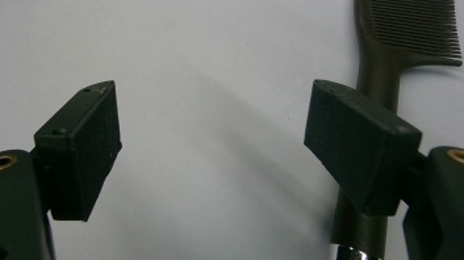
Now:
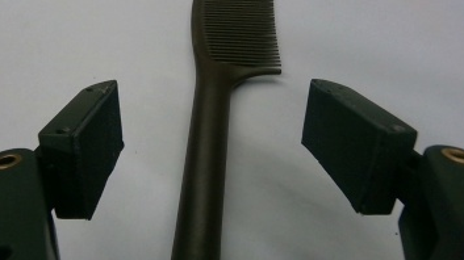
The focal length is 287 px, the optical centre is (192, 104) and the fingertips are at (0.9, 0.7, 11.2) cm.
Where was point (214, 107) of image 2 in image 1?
[384, 88]
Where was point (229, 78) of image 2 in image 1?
[399, 62]
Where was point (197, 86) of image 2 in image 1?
[362, 67]
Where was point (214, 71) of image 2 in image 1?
[384, 54]
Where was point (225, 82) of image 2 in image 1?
[396, 66]
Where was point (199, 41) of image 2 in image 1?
[365, 22]
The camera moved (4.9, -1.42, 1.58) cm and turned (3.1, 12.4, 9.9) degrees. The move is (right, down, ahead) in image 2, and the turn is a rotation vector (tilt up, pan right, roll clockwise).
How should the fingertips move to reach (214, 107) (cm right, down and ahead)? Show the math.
Match in image 1: (384, 88)
Lens distortion: small
With the camera's turn undone = (384, 88) rotated by (-3.1, -12.4, -9.9) degrees = (301, 80)
Disparity in x = 301 - 214 = 87 px
Pixels from centre = 301 - 192 = 109 px
Depth = (focal length * move right - pixels from centre * move ahead) / disparity = (287 * 4.9 - 109 * 1.58) / 87 = (1406.3 - 172.22) / 87 = 1234.08 / 87 = 14.2 cm
Right of the camera = (x - centre x) * depth / focal length = (214 - 192) * 14.2 / 287 = 1.1 cm
Down from the camera = (y - centre y) * depth / focal length = (107 - 104) * 14.2 / 287 = 0.1 cm
From the fingertips = (right, down, depth) - fingertips = (1.1, 0.1, 14.2) - (0.9, 0.7, 11.2) = (0.2, -0.6, 3.0) cm
Is that point where the fingertips would close? no
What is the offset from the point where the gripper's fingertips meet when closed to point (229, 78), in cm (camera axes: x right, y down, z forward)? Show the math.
Match in image 1: (399, 62)
Lens distortion: small
With the camera's turn undone = (399, 62) rotated by (-3.1, -12.4, -9.9) degrees = (308, 56)
Disparity in x = 308 - 229 = 79 px
Pixels from centre = 308 - 192 = 116 px
Depth = (focal length * move right - pixels from centre * move ahead) / disparity = (287 * 4.9 - 116 * 1.58) / 79 = (1406.3 - 183.28) / 79 = 1223.02 / 79 = 15.5 cm
Right of the camera = (x - centre x) * depth / focal length = (229 - 192) * 15.5 / 287 = 2.0 cm
Down from the camera = (y - centre y) * depth / focal length = (78 - 104) * 15.5 / 287 = -1.4 cm
From the fingertips = (right, down, depth) - fingertips = (2.0, -1.4, 15.5) - (0.9, 0.7, 11.2) = (1.1, -2.1, 4.3) cm
Is that point where the fingertips would close? no
